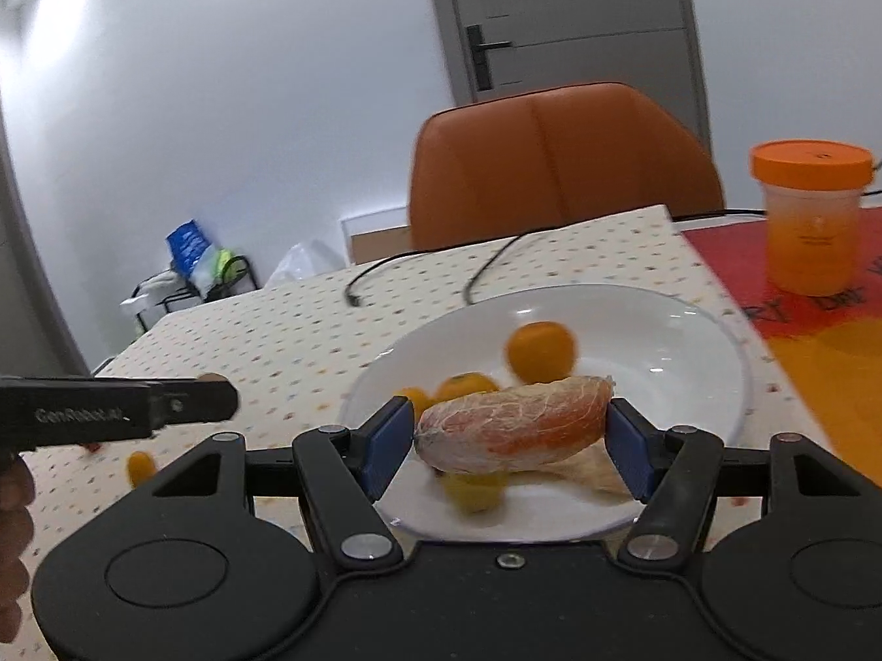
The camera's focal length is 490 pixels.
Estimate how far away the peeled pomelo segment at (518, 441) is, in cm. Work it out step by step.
Physical size ~ 2.3 cm
Edge pixels: (509, 388), (524, 471)
Size in pixels = sqrt((524 - 509)**2 + (471 - 388)**2) = 84 px
Depth = focal length * physical size / size in pixels = 490 * 2.3 / 84 = 13.4 cm
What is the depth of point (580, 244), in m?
0.49
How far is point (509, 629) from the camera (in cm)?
4.3
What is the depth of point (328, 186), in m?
1.74
